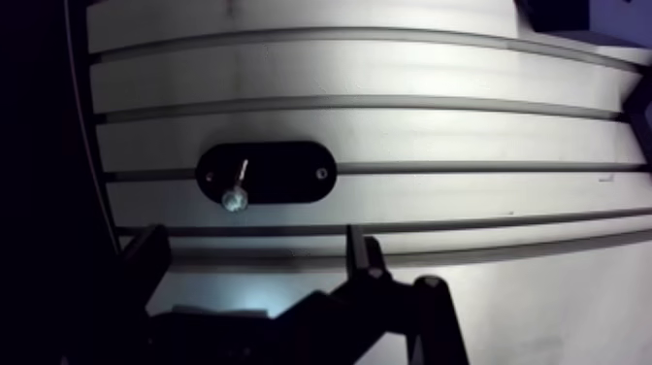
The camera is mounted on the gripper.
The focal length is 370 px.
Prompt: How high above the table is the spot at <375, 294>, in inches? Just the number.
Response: 6.7

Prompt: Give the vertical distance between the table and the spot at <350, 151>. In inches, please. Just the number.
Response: 0.0

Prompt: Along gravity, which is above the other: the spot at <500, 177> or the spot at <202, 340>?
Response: spot at <202, 340>

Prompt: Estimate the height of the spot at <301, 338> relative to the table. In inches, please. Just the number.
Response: 7.7

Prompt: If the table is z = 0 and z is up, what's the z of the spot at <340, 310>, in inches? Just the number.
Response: 7.2

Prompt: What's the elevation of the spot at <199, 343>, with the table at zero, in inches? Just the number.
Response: 7.7

